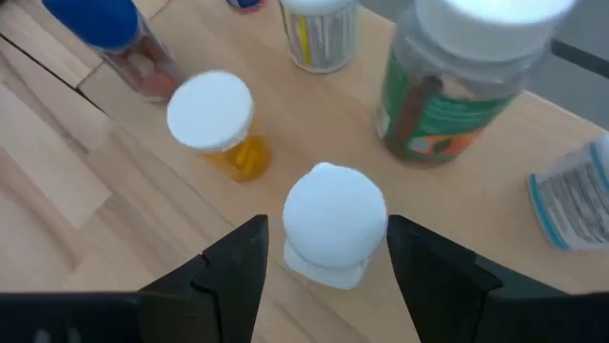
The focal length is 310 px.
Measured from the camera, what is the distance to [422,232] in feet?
0.29

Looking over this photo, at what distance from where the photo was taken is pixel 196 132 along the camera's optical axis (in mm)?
157

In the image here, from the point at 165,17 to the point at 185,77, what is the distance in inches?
2.93

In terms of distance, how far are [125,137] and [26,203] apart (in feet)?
0.35

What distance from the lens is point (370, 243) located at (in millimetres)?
112

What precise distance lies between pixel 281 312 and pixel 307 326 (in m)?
0.02

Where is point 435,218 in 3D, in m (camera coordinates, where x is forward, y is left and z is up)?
(0.193, -0.084, -0.028)

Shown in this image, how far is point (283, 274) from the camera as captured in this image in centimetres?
23.5

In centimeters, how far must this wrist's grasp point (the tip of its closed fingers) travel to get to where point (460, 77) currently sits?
7.9

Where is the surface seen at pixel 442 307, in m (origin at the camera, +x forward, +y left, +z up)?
(0.073, -0.034, -0.032)

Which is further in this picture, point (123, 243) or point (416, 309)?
point (123, 243)

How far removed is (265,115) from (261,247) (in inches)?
6.15

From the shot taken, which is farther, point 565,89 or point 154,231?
point 565,89

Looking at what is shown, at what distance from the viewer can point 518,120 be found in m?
0.21

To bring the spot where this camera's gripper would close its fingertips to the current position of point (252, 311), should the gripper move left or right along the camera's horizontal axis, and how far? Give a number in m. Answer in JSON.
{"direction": "left", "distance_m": 0.024}

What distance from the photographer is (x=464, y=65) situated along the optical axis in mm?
117

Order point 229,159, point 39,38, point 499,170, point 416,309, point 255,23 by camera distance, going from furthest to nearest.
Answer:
point 39,38
point 255,23
point 499,170
point 229,159
point 416,309

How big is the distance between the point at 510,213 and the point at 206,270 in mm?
193

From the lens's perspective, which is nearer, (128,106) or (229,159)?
(229,159)

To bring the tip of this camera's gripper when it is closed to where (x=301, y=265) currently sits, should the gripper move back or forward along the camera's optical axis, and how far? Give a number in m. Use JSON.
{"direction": "forward", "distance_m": 0.025}

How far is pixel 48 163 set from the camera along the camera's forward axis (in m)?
0.30

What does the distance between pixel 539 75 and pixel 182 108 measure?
1442mm

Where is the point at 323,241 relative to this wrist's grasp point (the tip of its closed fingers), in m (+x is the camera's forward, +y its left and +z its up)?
(0.004, 0.003, -0.006)

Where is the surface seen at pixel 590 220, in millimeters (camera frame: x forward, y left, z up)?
(148, -140, -23)

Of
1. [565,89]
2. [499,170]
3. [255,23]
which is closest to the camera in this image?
[499,170]

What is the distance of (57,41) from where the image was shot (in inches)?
13.85

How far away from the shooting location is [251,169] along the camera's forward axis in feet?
0.66
